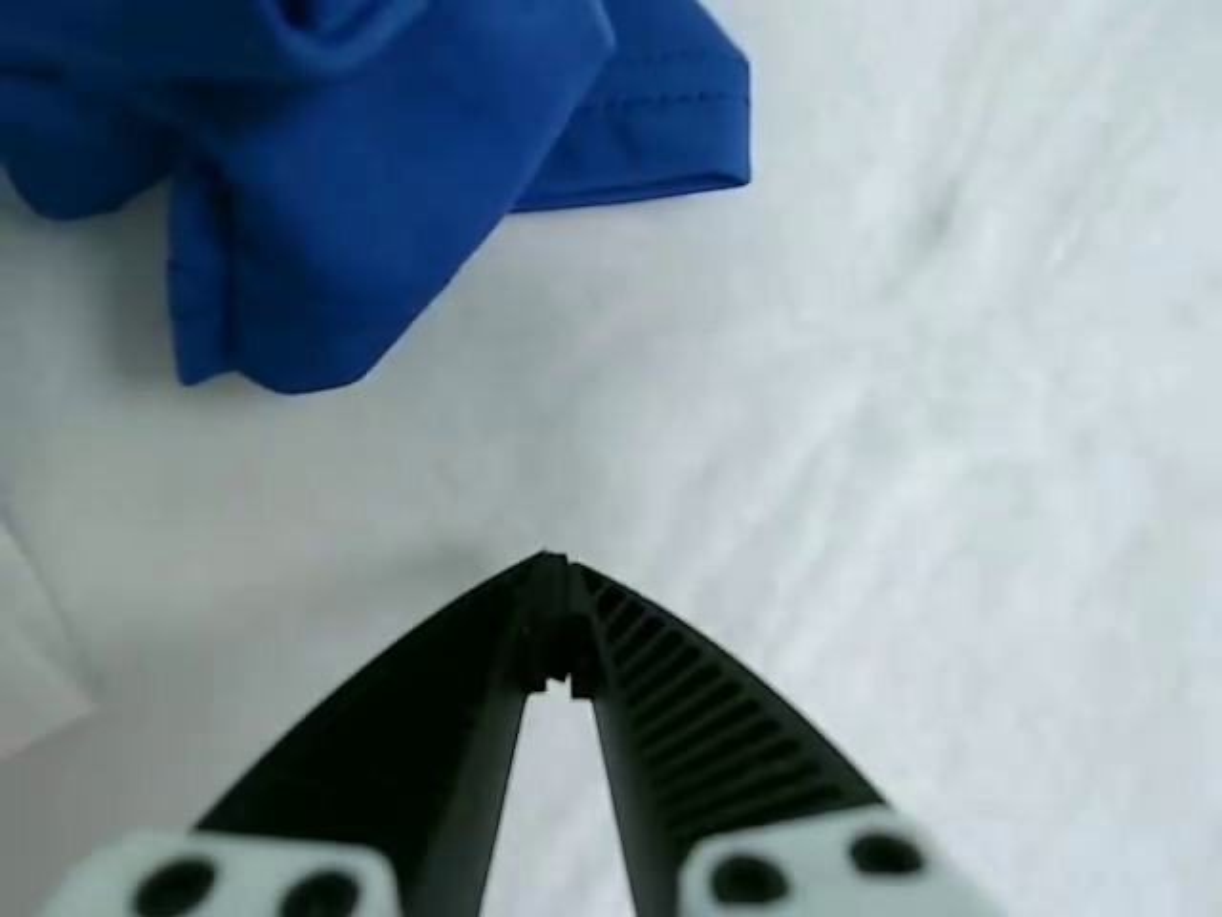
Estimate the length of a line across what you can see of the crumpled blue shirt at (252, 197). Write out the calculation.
Physical size ~ 9.1 cm
Edge pixels: (23, 197), (661, 197)
Size in the image = 661 - 23 = 638 px
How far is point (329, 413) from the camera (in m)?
0.136
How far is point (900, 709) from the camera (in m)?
0.137
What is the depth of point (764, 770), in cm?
8.7
